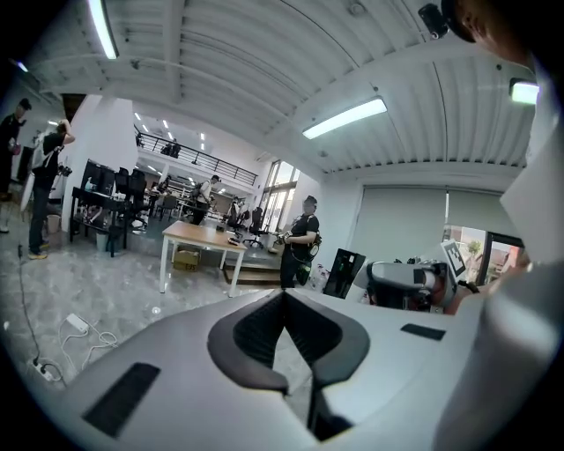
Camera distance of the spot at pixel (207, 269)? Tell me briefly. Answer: Somewhere near 2.22 metres.
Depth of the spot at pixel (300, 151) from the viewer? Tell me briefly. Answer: 2.80 metres.
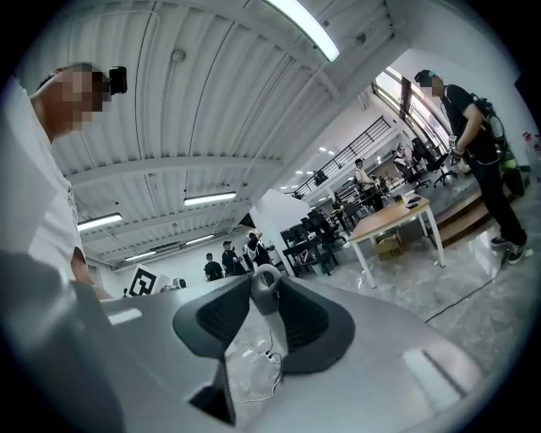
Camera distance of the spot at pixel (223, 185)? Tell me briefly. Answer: Somewhere near 2.93 metres.
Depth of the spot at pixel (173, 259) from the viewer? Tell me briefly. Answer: 4.44 metres.
